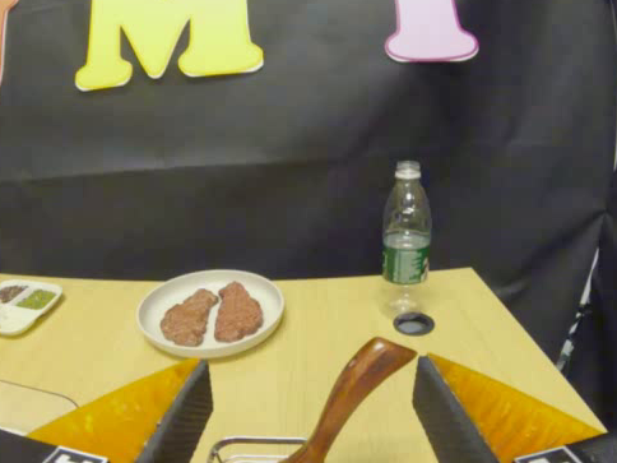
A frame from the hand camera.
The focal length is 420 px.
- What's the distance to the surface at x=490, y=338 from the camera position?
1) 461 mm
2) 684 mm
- 1) 461 mm
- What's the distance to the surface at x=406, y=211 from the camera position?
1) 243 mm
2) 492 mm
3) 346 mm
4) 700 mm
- 2) 492 mm
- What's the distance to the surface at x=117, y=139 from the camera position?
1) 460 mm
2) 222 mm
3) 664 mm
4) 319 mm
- 3) 664 mm
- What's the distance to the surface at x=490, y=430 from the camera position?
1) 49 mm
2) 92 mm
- 2) 92 mm
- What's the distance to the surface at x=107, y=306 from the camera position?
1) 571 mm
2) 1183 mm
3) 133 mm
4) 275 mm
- 1) 571 mm
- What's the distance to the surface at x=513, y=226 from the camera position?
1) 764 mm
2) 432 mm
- 1) 764 mm
